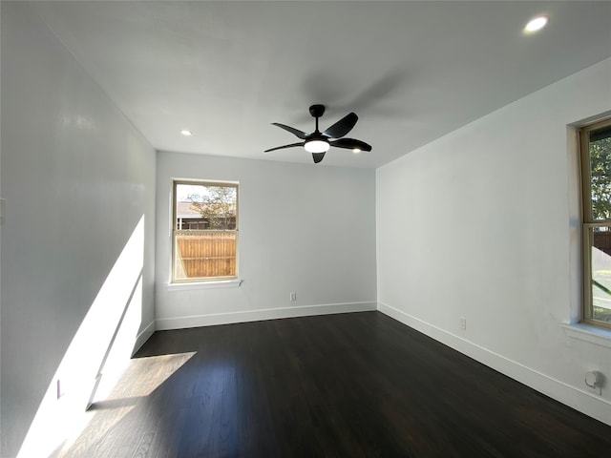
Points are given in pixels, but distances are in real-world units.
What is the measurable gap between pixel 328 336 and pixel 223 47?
3.21 meters

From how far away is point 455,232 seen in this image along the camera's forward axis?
9.67ft

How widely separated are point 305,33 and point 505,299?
2.82m

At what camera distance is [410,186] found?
3709mm

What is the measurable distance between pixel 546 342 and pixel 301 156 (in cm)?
342

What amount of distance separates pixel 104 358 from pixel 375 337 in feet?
9.52

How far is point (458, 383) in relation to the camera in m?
2.27

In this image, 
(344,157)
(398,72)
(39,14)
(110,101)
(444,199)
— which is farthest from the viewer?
(344,157)

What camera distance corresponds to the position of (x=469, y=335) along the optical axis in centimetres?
277

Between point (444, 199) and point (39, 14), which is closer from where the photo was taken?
point (39, 14)

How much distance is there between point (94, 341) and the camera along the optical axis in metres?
2.01

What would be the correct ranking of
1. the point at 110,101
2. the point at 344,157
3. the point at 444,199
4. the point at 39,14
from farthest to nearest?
the point at 344,157, the point at 444,199, the point at 110,101, the point at 39,14

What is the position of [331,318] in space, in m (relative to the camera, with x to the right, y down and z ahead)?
(0.42, 1.44, 4.04)

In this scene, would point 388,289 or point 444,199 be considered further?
point 388,289

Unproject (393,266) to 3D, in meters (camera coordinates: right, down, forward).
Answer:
(1.44, 0.62, 4.09)

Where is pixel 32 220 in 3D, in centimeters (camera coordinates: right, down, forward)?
(-147, -4, 135)

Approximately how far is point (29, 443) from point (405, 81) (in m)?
3.31

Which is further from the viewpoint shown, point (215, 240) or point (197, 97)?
point (215, 240)

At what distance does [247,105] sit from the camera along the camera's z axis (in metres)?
2.33

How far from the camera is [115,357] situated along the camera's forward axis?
94.1 inches

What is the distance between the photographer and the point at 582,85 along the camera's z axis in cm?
186

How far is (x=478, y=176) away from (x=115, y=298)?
12.7 feet

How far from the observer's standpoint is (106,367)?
2213mm
